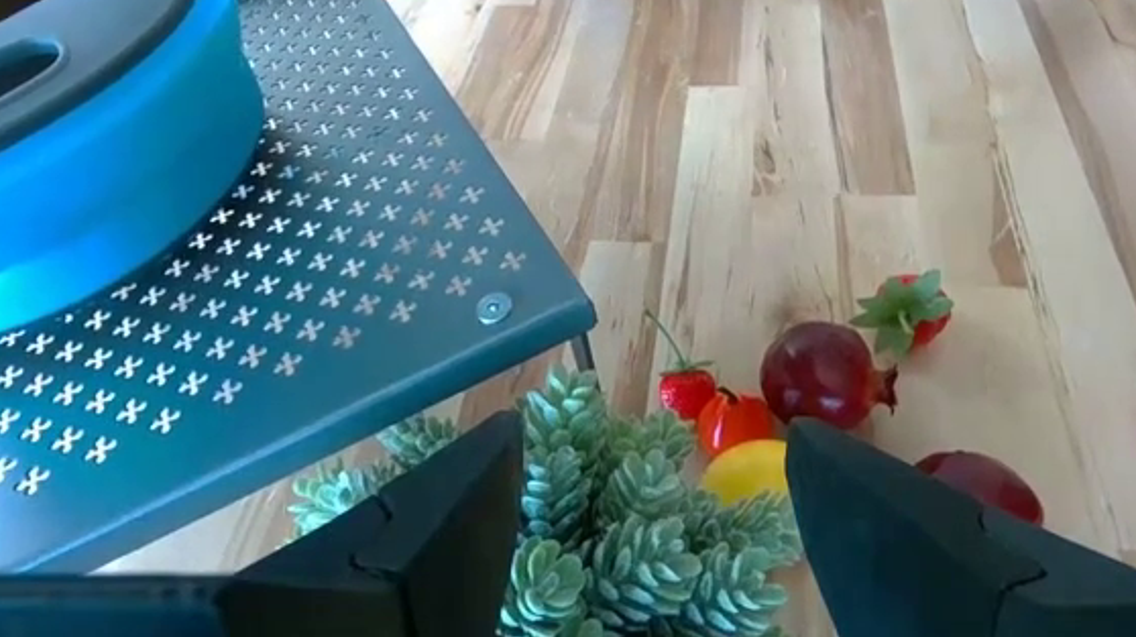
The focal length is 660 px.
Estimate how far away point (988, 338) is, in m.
0.32
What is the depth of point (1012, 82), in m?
0.44
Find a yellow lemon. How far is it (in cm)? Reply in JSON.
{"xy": [744, 475], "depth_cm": 25.5}
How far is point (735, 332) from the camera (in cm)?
34.0
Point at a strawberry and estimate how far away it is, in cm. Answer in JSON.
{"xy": [911, 306], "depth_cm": 30.0}
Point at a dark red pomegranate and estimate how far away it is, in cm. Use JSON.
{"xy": [970, 471], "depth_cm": 23.9}
